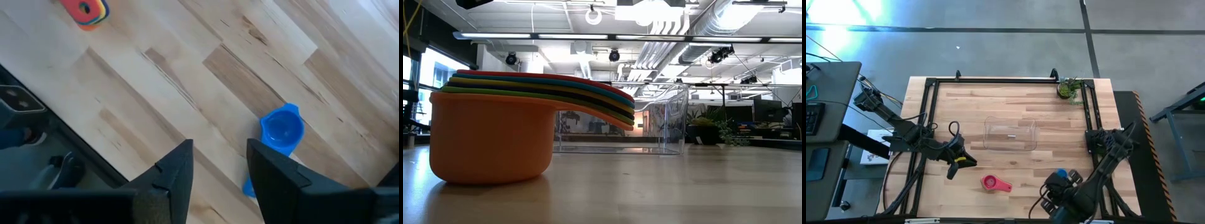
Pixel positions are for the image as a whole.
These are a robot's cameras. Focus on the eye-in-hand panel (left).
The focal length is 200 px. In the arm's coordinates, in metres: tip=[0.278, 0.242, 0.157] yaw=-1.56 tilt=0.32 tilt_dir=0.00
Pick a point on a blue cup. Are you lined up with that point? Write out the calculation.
Blue cup: pixel (282, 129)
Going straight down, the gripper lands at: (210, 122)
Error right in the image ≈ 0.093 m
Error up in the image ≈ -0.009 m
Image right, in the arm's axes = (cos(yaw), sin(yaw)) = (cos(-1.56), sin(-1.56)) = (0.011, -1.000)
Image up, in the arm's axes = (-sin(yaw), cos(yaw)) = (1.000, 0.011)
Move = error right × image right + error up × image up = 0.093 × (0.011, -1.000) + (-0.009) × (1.000, 0.011) = (-0.008, -0.093) m
Target = tip + move = (0.278, 0.242) + (-0.008, -0.093) = (0.270, 0.149) m
Distance to move = √((-0.008)² + (-0.093)²) = 0.093 m
Lined up (within 0.02 m)? 0.093 ≥ 0.02, so no
